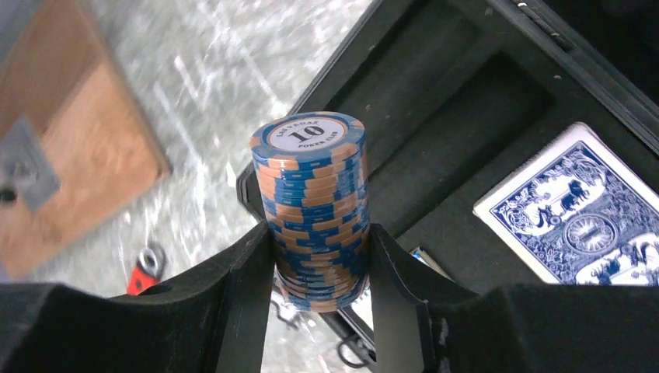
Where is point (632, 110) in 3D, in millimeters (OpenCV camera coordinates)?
(137, -34, 153)

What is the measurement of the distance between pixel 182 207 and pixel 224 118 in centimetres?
11.9

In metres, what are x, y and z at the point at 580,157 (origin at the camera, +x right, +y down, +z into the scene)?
(0.118, -0.013, 0.161)

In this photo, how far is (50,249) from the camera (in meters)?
0.475

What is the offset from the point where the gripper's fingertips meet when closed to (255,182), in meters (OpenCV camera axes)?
(-0.054, -0.021, 0.102)

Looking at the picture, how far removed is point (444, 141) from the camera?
0.209 m

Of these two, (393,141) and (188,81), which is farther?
(188,81)

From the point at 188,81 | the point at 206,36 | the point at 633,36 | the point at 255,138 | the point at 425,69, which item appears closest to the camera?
the point at 255,138

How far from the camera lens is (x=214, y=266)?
0.300ft

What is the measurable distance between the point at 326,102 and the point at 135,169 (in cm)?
25.7

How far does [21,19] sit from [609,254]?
588 millimetres

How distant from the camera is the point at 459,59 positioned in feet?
0.585

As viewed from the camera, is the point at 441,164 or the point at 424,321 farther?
the point at 441,164

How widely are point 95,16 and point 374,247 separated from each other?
39.4cm

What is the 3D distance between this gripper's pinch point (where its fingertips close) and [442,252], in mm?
93

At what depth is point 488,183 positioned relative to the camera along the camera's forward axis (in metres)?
0.185

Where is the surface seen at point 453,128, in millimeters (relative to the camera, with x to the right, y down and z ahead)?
(72, -34, 206)

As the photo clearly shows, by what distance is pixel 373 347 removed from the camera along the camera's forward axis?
0.937 feet

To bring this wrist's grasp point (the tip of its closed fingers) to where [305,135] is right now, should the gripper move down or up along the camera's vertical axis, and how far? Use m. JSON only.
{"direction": "up", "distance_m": 0.035}

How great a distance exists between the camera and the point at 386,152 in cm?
20.4

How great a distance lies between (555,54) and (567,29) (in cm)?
1.2

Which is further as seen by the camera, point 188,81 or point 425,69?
point 188,81

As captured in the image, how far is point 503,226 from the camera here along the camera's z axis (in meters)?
0.182

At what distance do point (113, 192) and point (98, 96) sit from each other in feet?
0.350

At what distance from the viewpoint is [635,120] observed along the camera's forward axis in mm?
154

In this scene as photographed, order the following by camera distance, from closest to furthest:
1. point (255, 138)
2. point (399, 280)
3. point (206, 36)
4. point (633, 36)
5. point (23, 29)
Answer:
point (399, 280), point (255, 138), point (633, 36), point (206, 36), point (23, 29)

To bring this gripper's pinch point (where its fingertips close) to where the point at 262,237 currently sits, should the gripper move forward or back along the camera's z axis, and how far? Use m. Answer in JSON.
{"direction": "back", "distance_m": 0.030}
